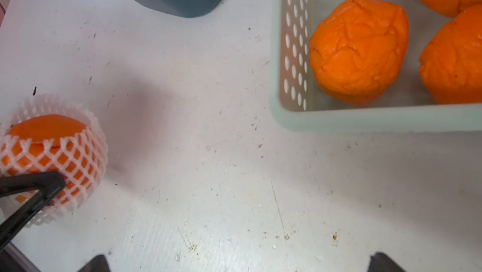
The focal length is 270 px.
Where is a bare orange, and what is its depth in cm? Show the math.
Position in the image: (359, 42)
Edges: (313, 34), (401, 63)
Apparent size = √((401 - 313)² + (63 - 34)²) = 93 px
Physical size ≈ 5.9 cm
Distance = focal length · physical size / apparent size = 270 · 5.9 / 93 = 17.1 cm
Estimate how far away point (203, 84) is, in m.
0.29
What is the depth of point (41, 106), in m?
0.23
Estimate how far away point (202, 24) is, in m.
0.31
